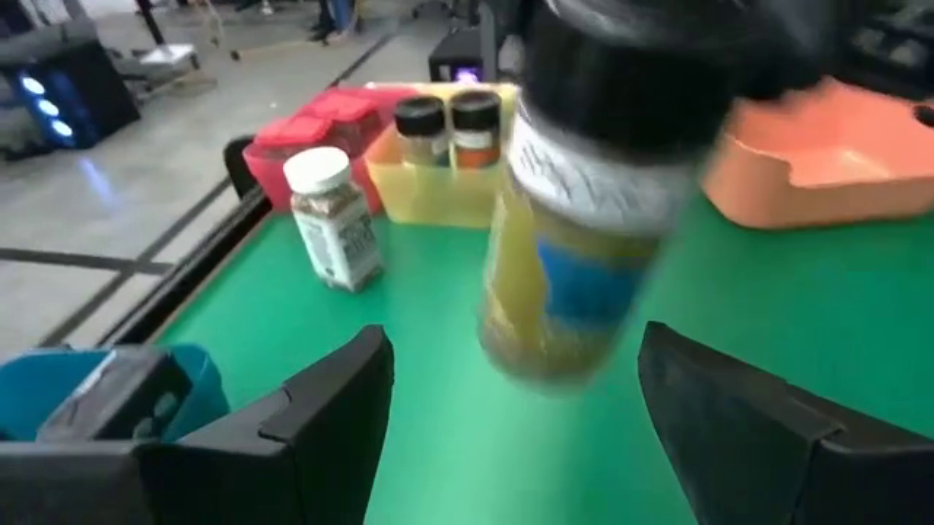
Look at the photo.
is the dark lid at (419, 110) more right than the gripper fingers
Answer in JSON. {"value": false}
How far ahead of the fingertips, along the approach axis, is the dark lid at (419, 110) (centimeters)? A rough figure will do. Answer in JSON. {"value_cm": 33}
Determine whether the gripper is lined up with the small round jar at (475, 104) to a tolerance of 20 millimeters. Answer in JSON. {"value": false}
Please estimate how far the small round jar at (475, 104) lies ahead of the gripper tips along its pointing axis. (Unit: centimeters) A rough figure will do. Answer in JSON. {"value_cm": 33}
